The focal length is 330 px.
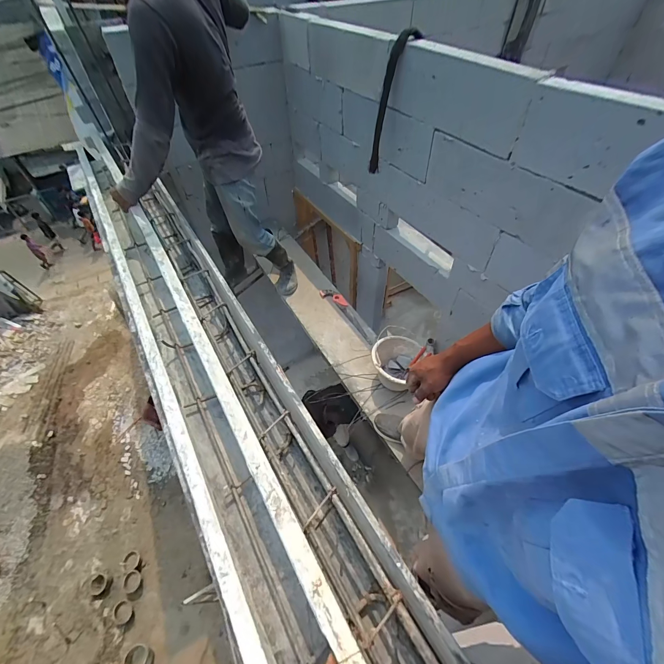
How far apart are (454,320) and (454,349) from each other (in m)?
0.975

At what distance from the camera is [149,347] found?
3.114 feet

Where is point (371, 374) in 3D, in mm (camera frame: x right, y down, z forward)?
(183, 199, 1539)

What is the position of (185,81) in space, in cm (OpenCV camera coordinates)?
(-46.7, -79.9, 104.6)

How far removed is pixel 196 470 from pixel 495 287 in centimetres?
113.0

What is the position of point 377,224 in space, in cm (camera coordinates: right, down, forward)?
(22.9, -54.5, 165.6)

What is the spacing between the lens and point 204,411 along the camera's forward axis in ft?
2.924

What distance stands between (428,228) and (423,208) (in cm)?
8.4

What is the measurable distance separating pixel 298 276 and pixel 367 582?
1.532 meters

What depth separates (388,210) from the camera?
152.2 cm

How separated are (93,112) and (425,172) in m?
1.547

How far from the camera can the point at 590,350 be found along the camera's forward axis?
0.813 feet

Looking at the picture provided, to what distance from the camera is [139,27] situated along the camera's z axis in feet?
2.908

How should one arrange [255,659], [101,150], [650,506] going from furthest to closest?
[101,150]
[255,659]
[650,506]

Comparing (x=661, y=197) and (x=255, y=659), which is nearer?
(x=661, y=197)

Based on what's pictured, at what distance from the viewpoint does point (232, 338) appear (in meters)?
1.056

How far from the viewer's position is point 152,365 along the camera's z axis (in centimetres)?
91.4

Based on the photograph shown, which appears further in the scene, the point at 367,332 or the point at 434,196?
the point at 367,332

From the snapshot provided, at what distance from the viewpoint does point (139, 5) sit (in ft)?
2.743

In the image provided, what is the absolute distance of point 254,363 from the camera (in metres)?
0.855

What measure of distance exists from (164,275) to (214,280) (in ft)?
0.518

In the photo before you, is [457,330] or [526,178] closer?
[526,178]

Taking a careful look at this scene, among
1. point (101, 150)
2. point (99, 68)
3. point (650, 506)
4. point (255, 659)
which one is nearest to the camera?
point (650, 506)
